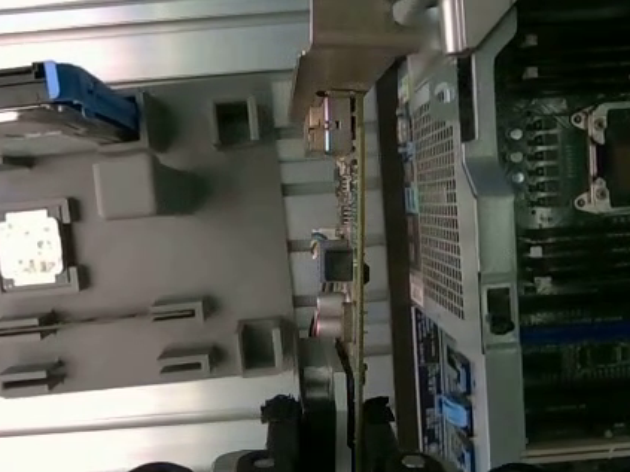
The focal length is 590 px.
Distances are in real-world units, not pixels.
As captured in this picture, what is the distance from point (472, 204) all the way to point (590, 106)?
7.84 inches

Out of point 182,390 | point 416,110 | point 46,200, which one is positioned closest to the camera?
point 416,110

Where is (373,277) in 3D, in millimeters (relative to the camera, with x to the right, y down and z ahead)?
(41, 30, 416)

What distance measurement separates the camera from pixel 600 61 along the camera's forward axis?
0.39 meters

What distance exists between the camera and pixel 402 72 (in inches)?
14.94

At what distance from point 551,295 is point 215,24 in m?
0.30

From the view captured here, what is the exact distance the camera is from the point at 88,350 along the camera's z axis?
40.8 centimetres

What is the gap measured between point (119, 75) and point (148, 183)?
177 millimetres

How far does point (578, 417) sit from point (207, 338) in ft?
0.87

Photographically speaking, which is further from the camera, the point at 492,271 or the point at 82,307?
the point at 82,307

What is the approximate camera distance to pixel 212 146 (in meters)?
0.41

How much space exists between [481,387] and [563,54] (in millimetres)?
245

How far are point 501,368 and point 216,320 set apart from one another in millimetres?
218

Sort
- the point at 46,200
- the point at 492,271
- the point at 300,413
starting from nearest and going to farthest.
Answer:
1. the point at 300,413
2. the point at 492,271
3. the point at 46,200

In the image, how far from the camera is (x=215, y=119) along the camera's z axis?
1.201 ft

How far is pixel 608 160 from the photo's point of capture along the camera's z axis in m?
0.40

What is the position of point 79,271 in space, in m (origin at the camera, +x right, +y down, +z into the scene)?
(-0.165, 0.025, 0.405)

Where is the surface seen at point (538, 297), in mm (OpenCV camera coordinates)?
(152, 42, 401)

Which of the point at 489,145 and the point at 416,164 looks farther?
the point at 416,164

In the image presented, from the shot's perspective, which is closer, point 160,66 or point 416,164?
point 416,164

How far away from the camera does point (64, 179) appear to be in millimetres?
400

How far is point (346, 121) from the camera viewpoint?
0.497 ft

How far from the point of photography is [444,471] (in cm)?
10.6
